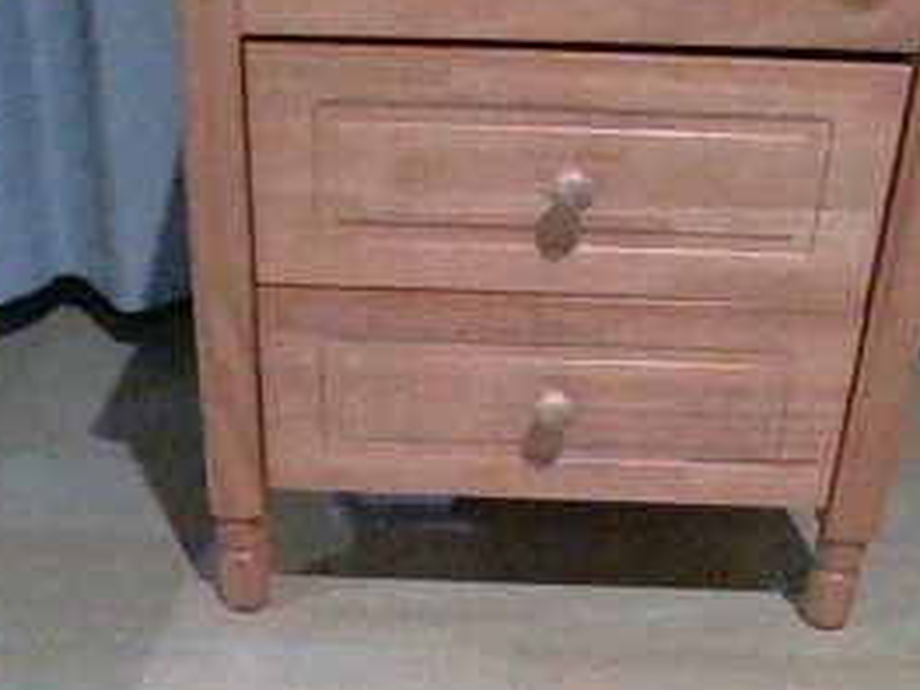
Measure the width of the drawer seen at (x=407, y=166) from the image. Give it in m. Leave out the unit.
0.131

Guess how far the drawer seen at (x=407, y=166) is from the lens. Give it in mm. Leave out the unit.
777

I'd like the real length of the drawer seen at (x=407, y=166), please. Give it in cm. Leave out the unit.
35.3

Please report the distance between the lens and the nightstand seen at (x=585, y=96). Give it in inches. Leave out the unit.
29.9

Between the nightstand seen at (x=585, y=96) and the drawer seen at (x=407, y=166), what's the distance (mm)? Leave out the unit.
105

